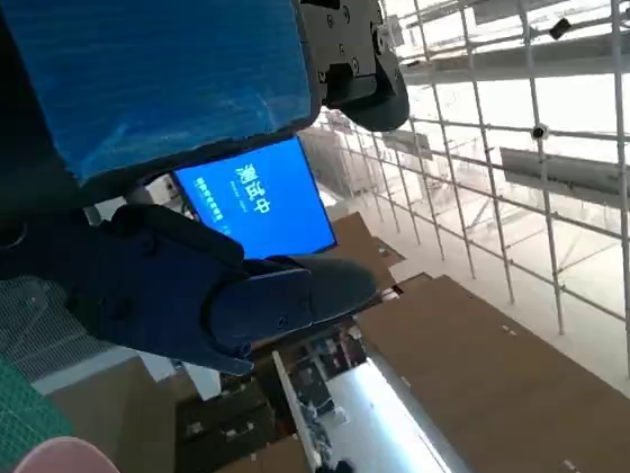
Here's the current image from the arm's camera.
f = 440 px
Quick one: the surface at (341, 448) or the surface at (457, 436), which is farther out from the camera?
The surface at (341, 448).
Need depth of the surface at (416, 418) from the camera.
About 2.62 meters.
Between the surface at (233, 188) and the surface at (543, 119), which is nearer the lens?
The surface at (233, 188).
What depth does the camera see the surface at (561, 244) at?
About 3.25 meters.
